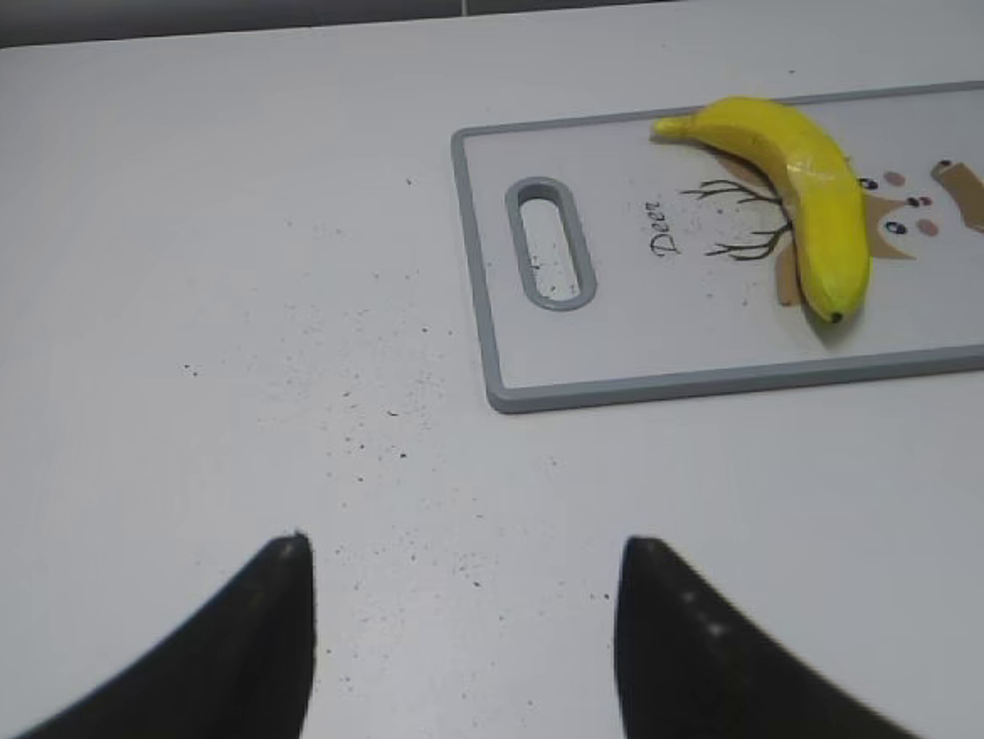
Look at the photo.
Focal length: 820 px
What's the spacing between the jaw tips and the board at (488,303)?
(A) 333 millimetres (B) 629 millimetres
A
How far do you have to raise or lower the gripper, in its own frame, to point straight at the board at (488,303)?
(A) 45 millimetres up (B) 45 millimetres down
B
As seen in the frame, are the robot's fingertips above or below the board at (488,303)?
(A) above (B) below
B
